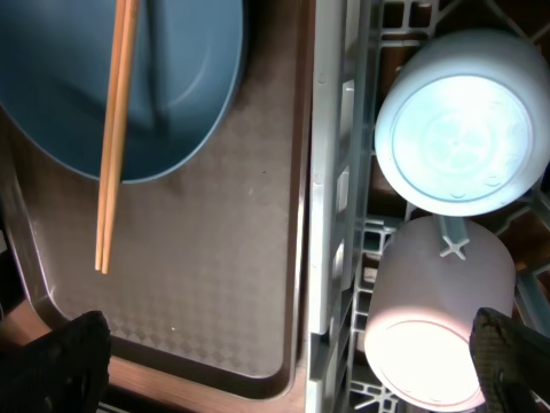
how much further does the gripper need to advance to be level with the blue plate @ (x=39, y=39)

224 millimetres

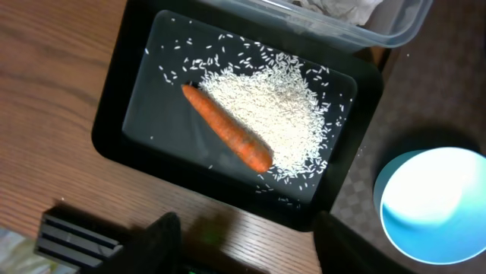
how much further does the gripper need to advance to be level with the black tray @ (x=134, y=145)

197 millimetres

